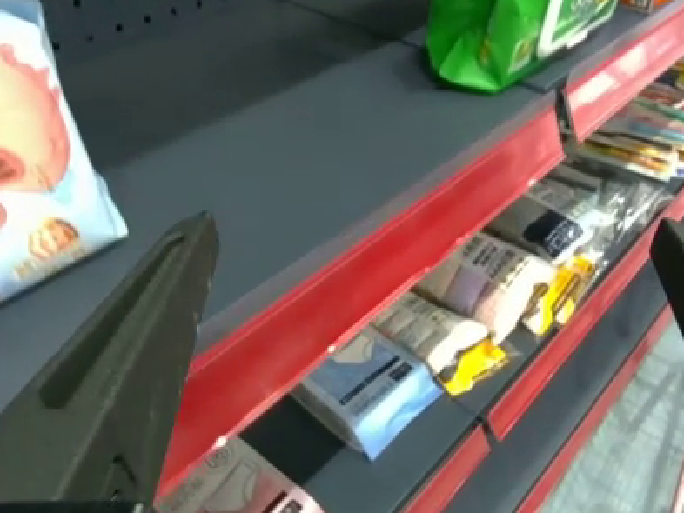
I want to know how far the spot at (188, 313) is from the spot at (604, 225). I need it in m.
0.787 meters.
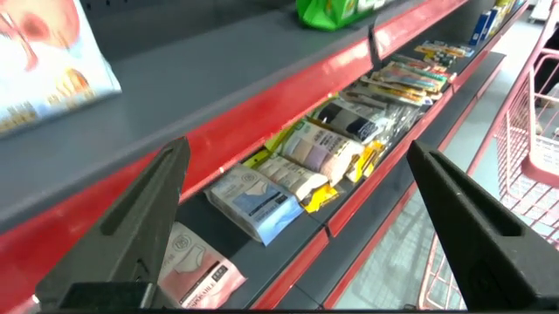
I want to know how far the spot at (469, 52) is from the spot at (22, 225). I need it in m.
1.621 meters.
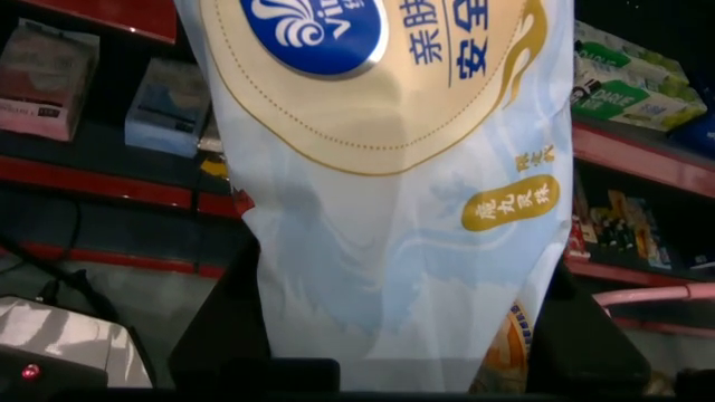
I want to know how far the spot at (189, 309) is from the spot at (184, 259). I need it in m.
0.143 meters.
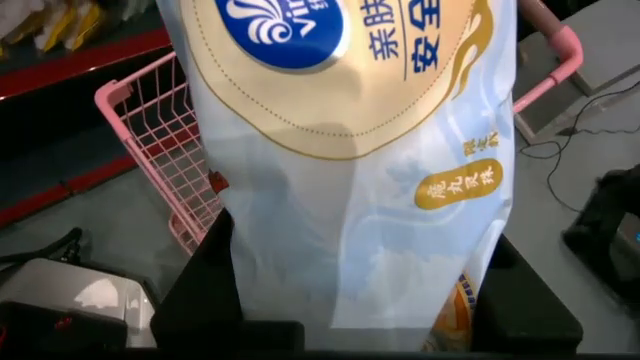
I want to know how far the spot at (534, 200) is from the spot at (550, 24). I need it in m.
1.242 meters.
